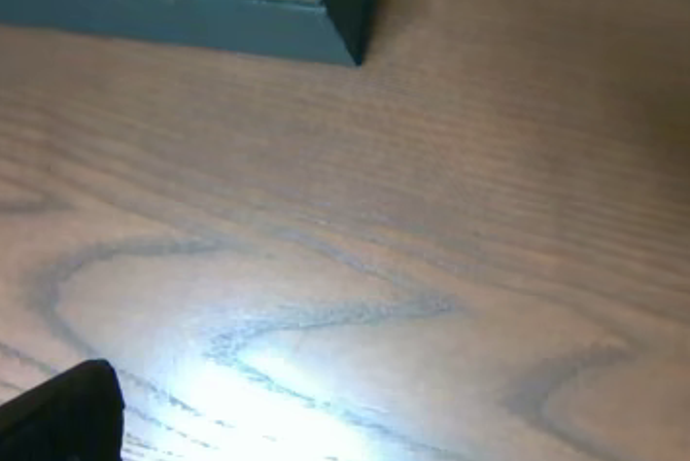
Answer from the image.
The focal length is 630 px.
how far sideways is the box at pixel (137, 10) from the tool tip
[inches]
left: 4.6

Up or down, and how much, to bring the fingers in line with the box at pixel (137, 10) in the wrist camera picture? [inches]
up: 1.0

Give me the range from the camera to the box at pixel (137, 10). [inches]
10.3

